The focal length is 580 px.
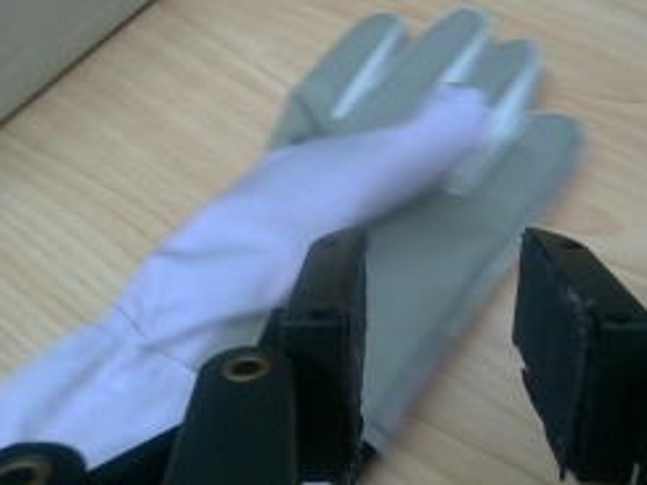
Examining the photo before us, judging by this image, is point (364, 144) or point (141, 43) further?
point (141, 43)

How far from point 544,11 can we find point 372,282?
6.67 inches

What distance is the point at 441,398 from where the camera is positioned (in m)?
0.189

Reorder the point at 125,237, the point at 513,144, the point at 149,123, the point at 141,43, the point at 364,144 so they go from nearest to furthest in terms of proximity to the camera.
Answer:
the point at 364,144 < the point at 513,144 < the point at 125,237 < the point at 149,123 < the point at 141,43

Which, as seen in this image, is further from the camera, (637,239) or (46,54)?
(46,54)

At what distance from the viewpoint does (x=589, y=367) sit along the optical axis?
6.9 centimetres

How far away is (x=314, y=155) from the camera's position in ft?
0.625

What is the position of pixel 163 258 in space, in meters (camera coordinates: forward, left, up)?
(0.196, 0.052, -0.005)

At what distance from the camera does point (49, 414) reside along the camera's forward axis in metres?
0.177

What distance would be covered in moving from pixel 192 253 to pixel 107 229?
7.4 centimetres

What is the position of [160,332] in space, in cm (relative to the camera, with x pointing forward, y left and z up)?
(18.3, 5.0, -2.8)

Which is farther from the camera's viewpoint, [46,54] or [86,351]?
[46,54]

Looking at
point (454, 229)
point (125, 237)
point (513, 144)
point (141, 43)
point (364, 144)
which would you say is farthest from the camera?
point (141, 43)

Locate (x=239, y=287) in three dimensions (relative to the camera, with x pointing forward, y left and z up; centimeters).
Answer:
(18.5, 2.6, -1.4)

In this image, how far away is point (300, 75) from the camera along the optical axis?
27.4 cm

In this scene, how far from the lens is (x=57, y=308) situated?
0.235 m

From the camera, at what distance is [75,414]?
0.175 meters

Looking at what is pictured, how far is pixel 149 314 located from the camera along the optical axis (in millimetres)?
187

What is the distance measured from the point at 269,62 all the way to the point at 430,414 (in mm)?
182

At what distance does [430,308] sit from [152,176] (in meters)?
0.139

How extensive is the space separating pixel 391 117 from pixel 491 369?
10.0 cm

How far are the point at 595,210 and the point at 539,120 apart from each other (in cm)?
4.3

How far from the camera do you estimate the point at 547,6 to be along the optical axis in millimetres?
269
